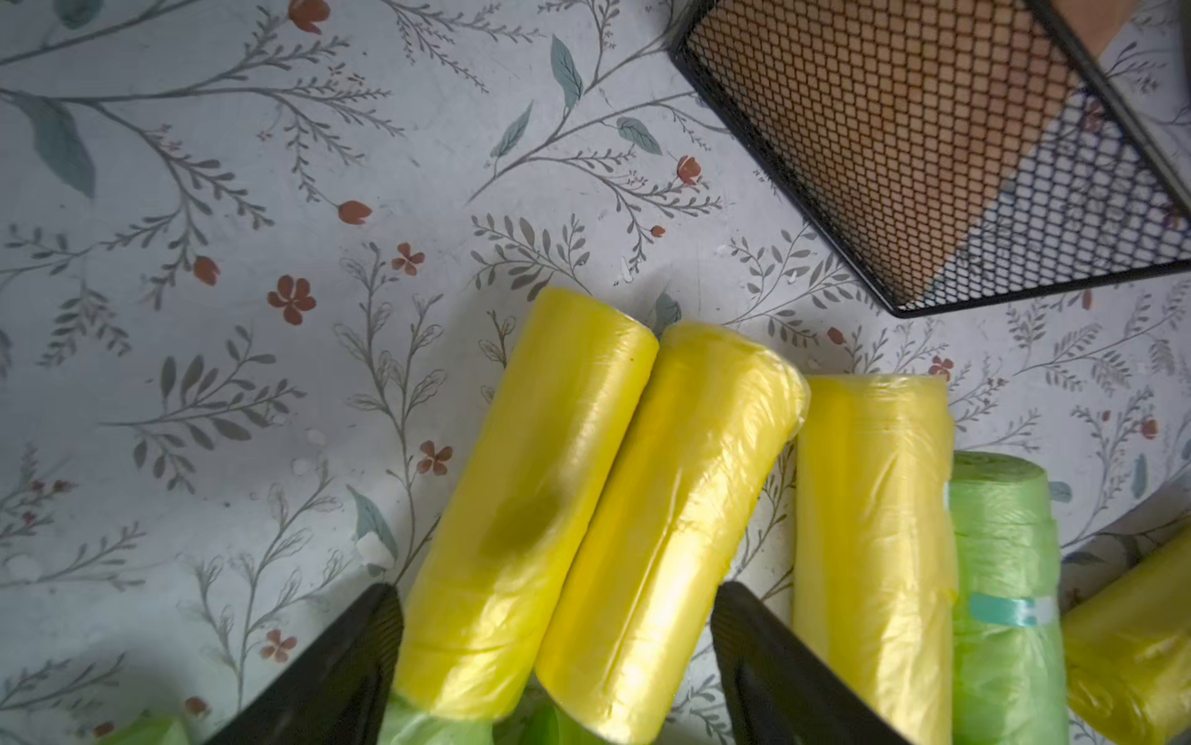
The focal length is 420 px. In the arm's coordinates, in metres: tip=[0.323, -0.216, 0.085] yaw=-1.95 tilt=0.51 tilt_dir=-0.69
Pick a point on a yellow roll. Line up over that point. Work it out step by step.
Yellow roll: pixel (486, 591)
Going straight down, the gripper lands at: (546, 538)
Error right in the image ≈ -0.019 m
Error up in the image ≈ -0.013 m
Image right, in the arm's axes = (cos(yaw), sin(yaw)) = (cos(-1.95), sin(-1.95)) = (-0.370, -0.929)
Image up, in the arm's axes = (-sin(yaw), cos(yaw)) = (0.929, -0.370)
Move = error right × image right + error up × image up = -0.019 × (-0.370, -0.929) + (-0.013) × (0.929, -0.370) = (-0.005, 0.022) m
New position = tip + move = (0.323, -0.216) + (-0.005, 0.022) = (0.318, -0.194) m
Length of the move = √((-0.005)² + 0.022²) = 0.023 m
Lined up before the move (within 0.02 m)? 0.023 ≥ 0.02, so no
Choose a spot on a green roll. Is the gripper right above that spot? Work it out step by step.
Green roll: pixel (1011, 678)
Going straight down, the gripper lands at: (546, 538)
Error right in the image ≈ 0.179 m
Error up in the image ≈ -0.060 m
Image right, in the arm's axes = (cos(yaw), sin(yaw)) = (cos(-1.95), sin(-1.95)) = (-0.370, -0.929)
Image up, in the arm's axes = (-sin(yaw), cos(yaw)) = (0.929, -0.370)
Move = error right × image right + error up × image up = 0.179 × (-0.370, -0.929) + (-0.060) × (0.929, -0.370) = (-0.122, -0.144) m
New position = tip + move = (0.323, -0.216) + (-0.122, -0.144) = (0.201, -0.360) m
Length of the move = √((-0.122)² + (-0.144)²) = 0.189 m
Lined up (within 0.02 m)? 0.189 ≥ 0.02, so no
